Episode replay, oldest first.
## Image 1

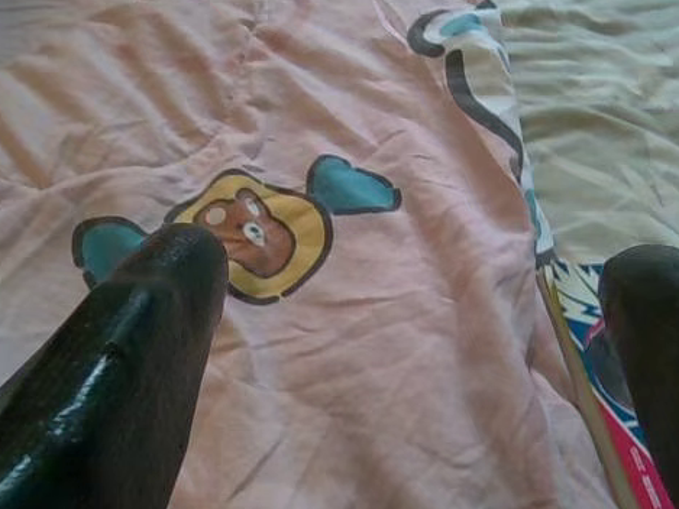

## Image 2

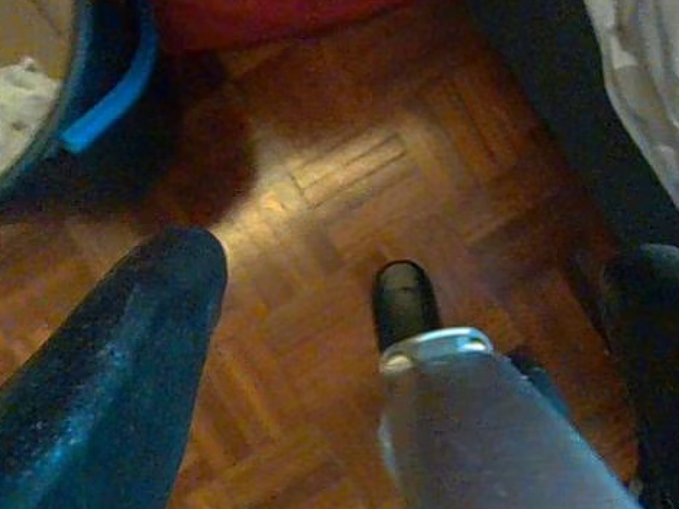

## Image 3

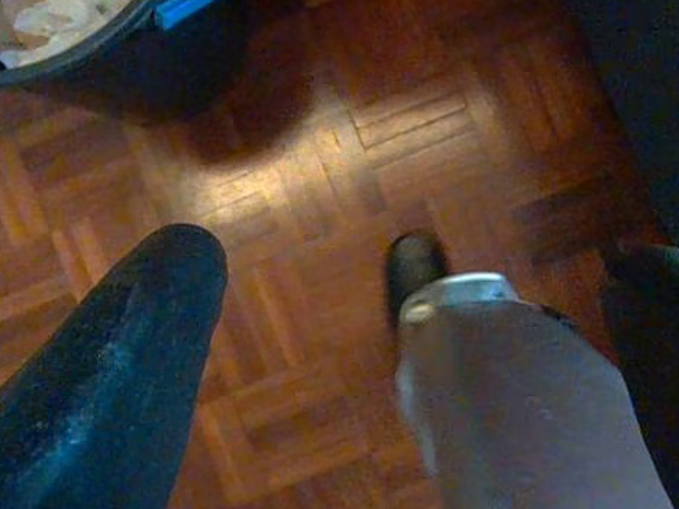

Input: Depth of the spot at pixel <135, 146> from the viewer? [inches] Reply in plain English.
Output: 25.3 inches.
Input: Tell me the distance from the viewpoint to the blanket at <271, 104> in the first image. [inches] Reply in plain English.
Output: 11.9 inches from the camera.
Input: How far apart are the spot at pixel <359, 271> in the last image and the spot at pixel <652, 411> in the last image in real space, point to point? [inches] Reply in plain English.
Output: Looks like 21.6 inches.
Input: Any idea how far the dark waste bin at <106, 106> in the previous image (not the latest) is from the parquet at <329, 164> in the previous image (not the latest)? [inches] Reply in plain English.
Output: They're about 11.6 inches apart.
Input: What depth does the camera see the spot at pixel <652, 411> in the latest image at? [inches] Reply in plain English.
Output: About 3.3 inches from the camera.
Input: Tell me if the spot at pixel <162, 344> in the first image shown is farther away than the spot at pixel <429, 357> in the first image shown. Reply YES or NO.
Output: NO.
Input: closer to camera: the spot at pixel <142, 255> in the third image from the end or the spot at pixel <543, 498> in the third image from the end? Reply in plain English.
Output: the spot at pixel <142, 255> in the third image from the end
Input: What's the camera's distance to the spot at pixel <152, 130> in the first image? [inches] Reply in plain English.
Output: I'd say 10.9 inches.
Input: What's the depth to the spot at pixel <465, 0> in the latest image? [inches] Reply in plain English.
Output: Somewhere near 24.2 inches.
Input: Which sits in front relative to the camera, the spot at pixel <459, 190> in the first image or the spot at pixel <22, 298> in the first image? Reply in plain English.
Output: The spot at pixel <22, 298> in the first image is nearer the lens.
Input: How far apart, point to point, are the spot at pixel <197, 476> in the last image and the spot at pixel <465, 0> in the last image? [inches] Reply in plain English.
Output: About 23.5 inches.
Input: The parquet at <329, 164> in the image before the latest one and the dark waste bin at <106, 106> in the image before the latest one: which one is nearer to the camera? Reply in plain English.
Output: The dark waste bin, it seems.
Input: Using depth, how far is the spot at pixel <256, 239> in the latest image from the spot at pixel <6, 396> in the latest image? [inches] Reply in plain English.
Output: Around 22.8 inches.
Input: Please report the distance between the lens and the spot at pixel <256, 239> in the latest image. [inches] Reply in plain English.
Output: Looks like 25.1 inches.
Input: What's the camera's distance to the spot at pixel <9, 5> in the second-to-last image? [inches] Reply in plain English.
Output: That's 19.1 inches.
